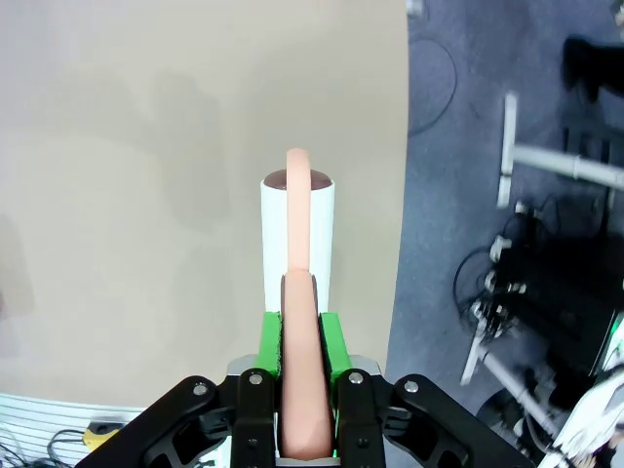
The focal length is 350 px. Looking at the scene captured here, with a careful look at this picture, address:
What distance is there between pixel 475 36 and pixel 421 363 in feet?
4.826

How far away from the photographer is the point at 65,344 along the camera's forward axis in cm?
34.9

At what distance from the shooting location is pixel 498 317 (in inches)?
61.23

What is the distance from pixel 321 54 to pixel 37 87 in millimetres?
297

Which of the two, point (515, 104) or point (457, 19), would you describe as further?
point (515, 104)

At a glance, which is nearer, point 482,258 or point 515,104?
point 515,104

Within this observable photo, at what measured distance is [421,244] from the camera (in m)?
1.375

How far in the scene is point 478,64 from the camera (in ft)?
3.922

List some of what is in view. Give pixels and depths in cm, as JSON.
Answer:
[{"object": "roller", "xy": [296, 229], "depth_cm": 17.3}]

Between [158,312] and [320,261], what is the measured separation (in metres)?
0.250

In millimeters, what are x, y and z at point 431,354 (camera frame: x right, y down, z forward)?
(565, 543, 1570)

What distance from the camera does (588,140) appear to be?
1.378 meters

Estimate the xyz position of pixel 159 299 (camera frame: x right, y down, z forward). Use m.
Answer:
(-0.166, 0.065, 0.357)

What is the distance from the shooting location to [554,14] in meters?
1.173

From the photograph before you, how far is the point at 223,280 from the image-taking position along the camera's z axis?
36.6cm

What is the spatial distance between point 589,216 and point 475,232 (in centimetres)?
87.6

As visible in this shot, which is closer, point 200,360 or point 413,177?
point 200,360

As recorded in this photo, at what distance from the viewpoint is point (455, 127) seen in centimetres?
125.6
